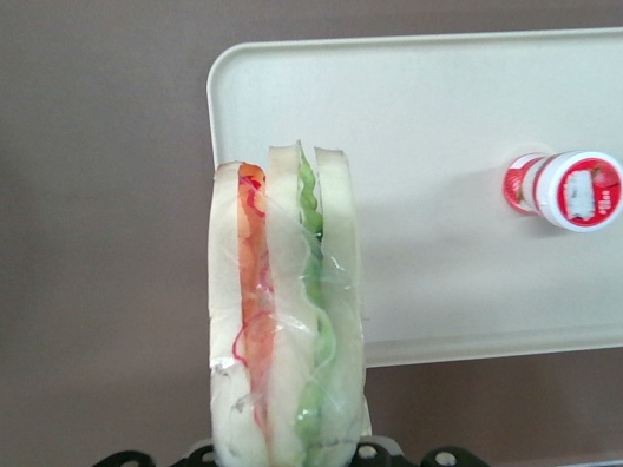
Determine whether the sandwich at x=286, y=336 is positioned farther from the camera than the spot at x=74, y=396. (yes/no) no
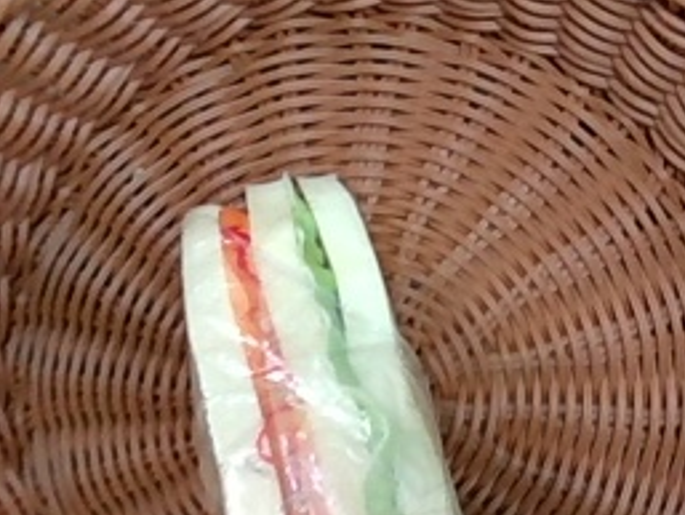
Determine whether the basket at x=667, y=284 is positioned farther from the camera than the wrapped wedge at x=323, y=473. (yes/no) yes
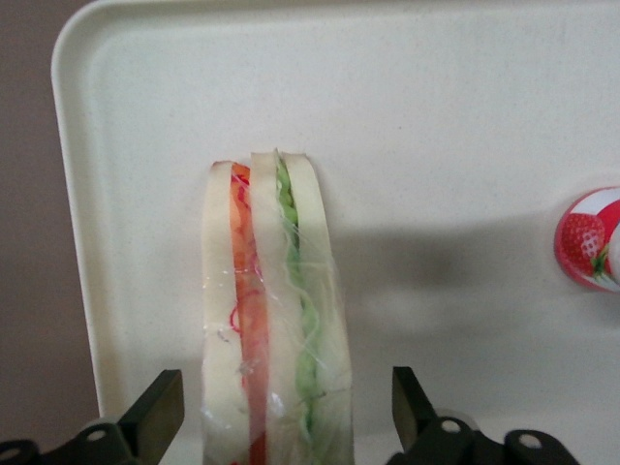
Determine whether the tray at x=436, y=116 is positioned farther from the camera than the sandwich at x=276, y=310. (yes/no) yes
